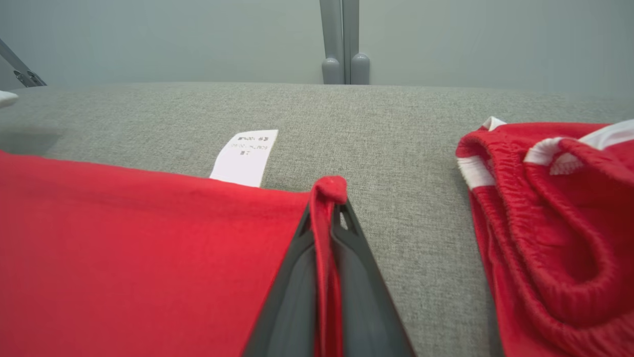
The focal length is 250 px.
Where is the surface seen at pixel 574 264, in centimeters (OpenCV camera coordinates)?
(10.0, 3.3, 9.3)

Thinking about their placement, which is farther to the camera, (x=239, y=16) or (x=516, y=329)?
(x=239, y=16)

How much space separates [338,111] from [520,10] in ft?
1.281

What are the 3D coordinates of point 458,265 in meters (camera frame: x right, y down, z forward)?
(0.066, 0.041, 0.117)

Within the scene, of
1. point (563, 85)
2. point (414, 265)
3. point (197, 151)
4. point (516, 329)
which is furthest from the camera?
point (563, 85)

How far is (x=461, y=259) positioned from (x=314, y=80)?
490 mm

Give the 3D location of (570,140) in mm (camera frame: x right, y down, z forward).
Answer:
(110, -16, 104)

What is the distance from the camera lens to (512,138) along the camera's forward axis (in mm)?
124

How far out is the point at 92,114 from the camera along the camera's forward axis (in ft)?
0.773

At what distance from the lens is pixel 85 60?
24.41 inches

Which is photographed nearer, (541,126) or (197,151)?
(541,126)

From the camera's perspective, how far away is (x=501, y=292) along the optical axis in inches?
3.81

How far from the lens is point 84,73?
654 mm

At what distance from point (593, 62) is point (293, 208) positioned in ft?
1.888

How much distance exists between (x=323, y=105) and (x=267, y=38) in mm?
375

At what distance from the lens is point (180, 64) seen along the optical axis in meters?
0.586

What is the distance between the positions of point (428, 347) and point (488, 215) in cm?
6.3

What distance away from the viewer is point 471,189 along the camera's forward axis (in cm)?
12.5

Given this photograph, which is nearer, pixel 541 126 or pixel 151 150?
pixel 541 126

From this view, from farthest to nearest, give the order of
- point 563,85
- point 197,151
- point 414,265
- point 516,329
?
point 563,85, point 197,151, point 414,265, point 516,329

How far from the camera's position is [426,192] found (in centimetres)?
14.3

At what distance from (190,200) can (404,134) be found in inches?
5.70

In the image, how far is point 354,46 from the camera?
0.477m
